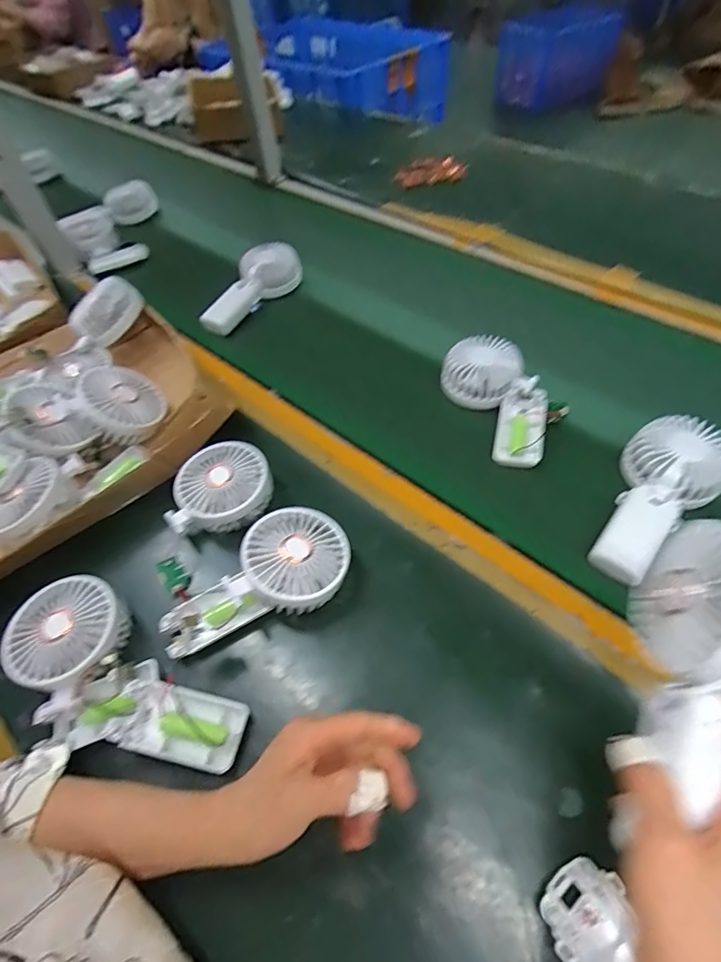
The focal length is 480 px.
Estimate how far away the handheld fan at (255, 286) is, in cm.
67.7
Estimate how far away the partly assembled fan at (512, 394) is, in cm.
51.8
